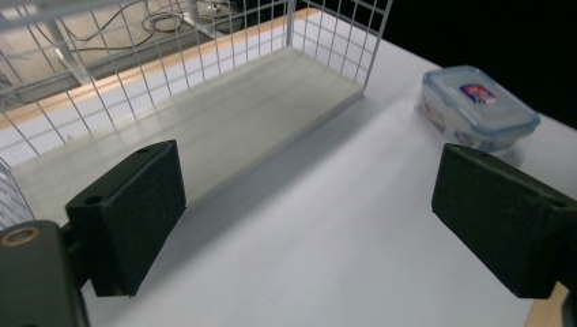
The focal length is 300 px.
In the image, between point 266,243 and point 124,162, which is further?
point 266,243

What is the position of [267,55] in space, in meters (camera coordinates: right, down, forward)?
(-0.031, -0.167, 0.457)

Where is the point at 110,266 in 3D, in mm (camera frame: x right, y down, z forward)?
(-39, 23, 65)

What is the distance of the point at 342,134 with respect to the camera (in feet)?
1.21

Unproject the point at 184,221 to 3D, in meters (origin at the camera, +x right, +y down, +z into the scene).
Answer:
(-0.096, 0.055, 0.275)

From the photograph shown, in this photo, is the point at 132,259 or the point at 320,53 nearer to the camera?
the point at 132,259

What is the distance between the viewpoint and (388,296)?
0.24m

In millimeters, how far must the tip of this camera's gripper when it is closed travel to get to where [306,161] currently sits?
224

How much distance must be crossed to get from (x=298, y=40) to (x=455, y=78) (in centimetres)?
26.4

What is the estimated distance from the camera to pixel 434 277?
0.26 meters

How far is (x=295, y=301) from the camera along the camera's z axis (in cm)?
23.7

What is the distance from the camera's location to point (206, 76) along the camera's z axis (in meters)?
0.42

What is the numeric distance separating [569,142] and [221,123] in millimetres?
457

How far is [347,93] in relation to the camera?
15.92 inches

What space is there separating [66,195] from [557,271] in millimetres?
335

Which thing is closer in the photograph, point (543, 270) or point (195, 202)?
point (543, 270)

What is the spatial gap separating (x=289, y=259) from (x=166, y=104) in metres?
0.24

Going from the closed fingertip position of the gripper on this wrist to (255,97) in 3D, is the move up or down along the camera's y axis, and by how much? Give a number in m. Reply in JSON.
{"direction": "up", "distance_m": 0.092}

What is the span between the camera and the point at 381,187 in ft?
1.05

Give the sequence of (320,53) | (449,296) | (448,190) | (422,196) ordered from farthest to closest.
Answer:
(320,53) > (422,196) > (449,296) > (448,190)

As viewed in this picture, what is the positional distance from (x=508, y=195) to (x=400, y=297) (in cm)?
20.7

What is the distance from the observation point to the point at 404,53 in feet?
1.71

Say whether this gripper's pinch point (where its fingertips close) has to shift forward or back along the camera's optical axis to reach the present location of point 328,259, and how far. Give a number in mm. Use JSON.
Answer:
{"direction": "forward", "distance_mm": 150}

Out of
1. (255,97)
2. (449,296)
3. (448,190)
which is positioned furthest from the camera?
(255,97)

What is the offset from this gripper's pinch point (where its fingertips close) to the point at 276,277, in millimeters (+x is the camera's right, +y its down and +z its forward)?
(-19, 90, 136)

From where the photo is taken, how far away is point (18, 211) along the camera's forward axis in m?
0.26

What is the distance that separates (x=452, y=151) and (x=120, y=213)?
90 mm
